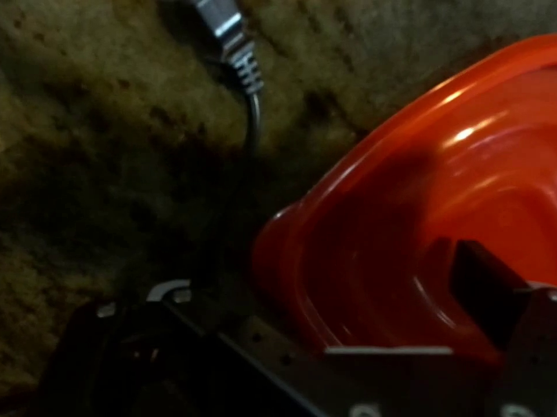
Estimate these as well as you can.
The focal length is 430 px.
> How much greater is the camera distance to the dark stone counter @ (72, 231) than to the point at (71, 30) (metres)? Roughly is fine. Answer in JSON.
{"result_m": 0.03}
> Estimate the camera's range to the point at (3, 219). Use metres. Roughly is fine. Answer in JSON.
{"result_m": 0.16}
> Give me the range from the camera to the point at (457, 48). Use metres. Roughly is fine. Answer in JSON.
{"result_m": 0.15}
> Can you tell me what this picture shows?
A dim close-up shows a glossy red-orange container on a mottled dark surface, with a cable end near the top and dark gripper parts along the bottom.
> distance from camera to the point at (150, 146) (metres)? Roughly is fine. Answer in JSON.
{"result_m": 0.15}
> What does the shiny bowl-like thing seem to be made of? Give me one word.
Plastic
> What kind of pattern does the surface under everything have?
It has a mottled, stone-like pattern of brownish and dark patches.
